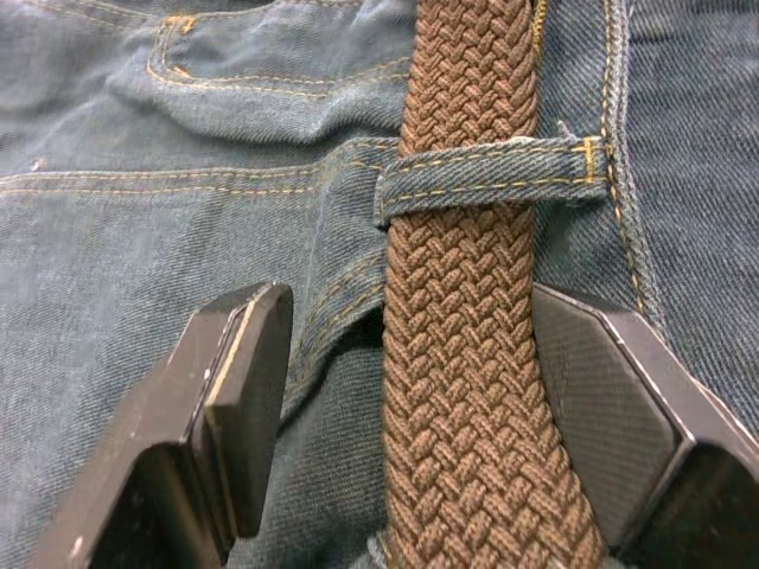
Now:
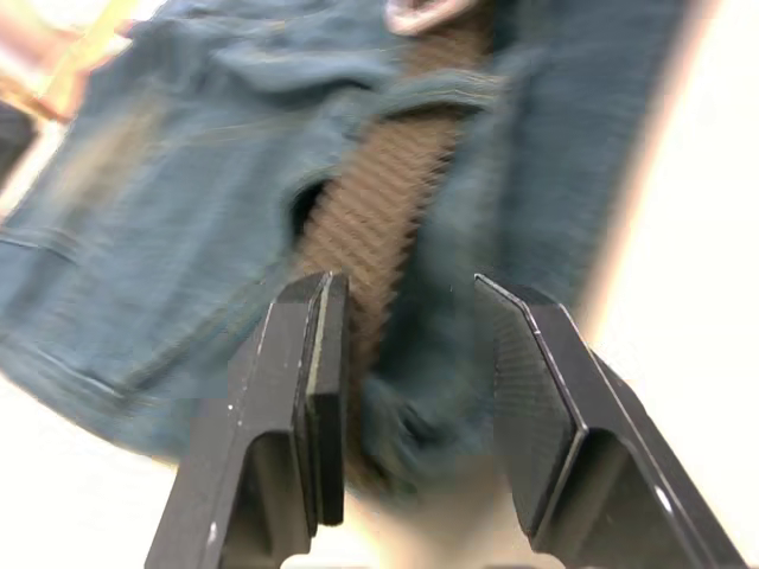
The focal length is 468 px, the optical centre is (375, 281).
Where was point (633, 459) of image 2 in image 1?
on the gripper
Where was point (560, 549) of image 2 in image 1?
on the gripper
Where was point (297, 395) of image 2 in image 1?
on the gripper
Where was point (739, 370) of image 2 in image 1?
out of view
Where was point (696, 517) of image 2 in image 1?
on the gripper
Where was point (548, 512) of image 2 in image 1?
on the gripper
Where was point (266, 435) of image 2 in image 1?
on the gripper
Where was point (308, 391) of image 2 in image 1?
on the gripper
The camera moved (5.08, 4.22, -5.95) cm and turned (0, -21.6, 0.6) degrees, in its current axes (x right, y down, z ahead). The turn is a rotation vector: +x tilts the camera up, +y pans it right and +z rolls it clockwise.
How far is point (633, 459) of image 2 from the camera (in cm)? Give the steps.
Match in image 1: it moves with the camera, so can't triangulate
Estimated depth: about 5.7 cm
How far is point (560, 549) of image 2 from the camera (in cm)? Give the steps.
Match in image 1: it moves with the camera, so can't triangulate
Estimated depth: about 6.9 cm
